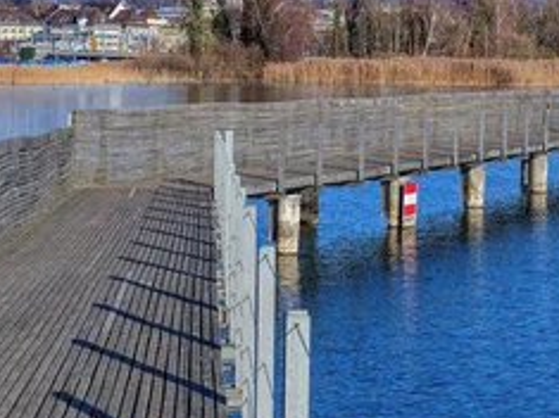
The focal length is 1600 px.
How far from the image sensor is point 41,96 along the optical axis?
70003 millimetres

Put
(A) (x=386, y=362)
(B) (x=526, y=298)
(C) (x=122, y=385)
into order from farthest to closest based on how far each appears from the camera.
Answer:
1. (B) (x=526, y=298)
2. (A) (x=386, y=362)
3. (C) (x=122, y=385)

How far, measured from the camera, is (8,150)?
18499 mm

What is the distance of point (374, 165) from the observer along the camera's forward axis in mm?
28604

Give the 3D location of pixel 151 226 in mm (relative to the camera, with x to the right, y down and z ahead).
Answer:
(-1532, 212, 19012)

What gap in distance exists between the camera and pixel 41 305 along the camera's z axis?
1328 cm

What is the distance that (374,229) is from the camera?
29867mm

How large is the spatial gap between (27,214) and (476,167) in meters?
14.3

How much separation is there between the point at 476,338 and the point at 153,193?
6082 millimetres

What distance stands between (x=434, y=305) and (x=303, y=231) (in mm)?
6663

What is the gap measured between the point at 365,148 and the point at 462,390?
13914 millimetres

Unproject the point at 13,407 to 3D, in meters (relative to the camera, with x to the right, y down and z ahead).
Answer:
(-1.59, 1.18, 9.52)

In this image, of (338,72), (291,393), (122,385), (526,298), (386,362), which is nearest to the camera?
(291,393)

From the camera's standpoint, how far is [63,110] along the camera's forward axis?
57.7 metres

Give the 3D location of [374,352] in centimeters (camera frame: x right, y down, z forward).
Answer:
(108, 164, 1833)

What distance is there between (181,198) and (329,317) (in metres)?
3.14

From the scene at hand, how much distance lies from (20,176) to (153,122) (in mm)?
5695

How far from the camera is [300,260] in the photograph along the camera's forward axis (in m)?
25.8

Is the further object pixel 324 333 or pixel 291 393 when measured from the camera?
pixel 324 333

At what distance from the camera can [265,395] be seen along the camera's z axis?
8670mm

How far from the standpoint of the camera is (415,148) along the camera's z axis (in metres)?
32.4

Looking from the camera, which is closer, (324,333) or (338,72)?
(324,333)

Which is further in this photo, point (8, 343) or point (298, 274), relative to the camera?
point (298, 274)
